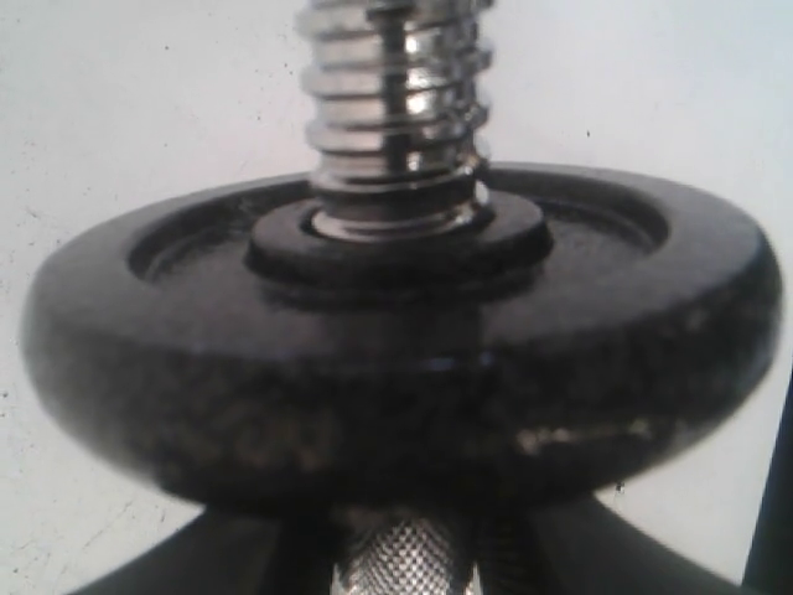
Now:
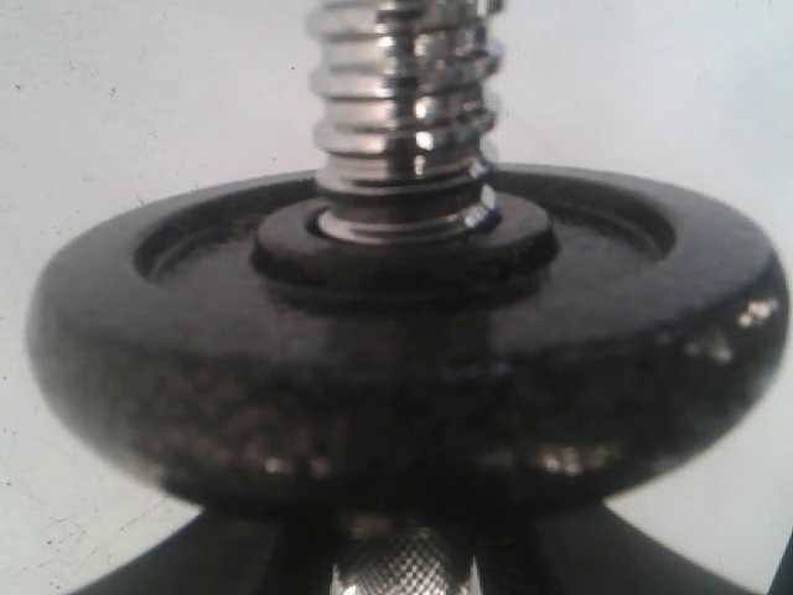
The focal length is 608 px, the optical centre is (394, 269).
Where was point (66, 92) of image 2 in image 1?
out of view
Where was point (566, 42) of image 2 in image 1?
out of view
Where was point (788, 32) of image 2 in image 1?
out of view
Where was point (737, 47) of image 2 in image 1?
out of view
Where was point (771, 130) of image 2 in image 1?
[690, 23]
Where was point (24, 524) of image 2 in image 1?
out of view
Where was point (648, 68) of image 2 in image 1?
out of view
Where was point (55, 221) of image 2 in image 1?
out of view
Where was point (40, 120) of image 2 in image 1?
out of view
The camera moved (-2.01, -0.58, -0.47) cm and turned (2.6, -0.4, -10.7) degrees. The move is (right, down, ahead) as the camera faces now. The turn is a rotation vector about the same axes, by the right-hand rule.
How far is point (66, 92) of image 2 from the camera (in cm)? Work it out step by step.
Match in image 1: out of view, so can't triangulate
Depth ~ 15.1 cm
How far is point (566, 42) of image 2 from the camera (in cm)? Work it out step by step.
Match in image 1: out of view, so can't triangulate
Depth ~ 21.0 cm
